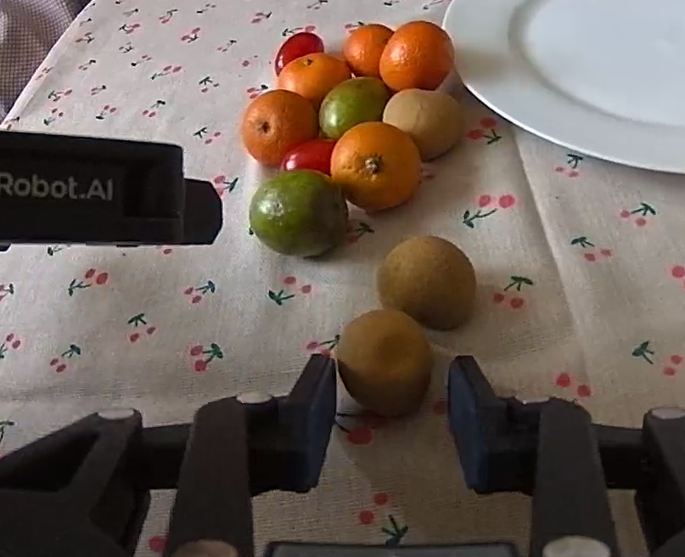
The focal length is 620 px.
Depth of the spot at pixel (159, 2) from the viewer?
Roughly 16.0 in.

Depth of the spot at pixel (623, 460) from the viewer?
Roughly 3.4 in.

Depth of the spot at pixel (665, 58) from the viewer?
Roughly 9.3 in.

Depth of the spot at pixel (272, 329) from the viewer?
Roughly 7.9 in.

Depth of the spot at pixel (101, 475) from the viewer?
Roughly 2.9 in.

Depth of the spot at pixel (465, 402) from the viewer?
Roughly 4.4 in.

